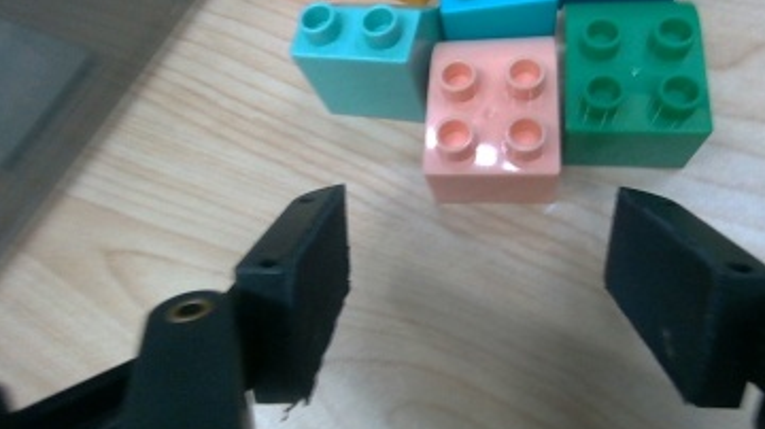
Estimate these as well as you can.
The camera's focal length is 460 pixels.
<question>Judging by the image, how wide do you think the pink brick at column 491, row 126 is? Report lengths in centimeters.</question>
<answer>roughly 3.1 centimeters</answer>
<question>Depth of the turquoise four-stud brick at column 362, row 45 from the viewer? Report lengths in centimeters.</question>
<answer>roughly 11.3 centimeters</answer>
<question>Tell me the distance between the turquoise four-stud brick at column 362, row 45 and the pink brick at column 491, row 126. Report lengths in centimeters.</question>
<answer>roughly 3.7 centimeters</answer>
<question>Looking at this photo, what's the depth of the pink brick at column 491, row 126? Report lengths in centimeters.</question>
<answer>roughly 11.0 centimeters</answer>
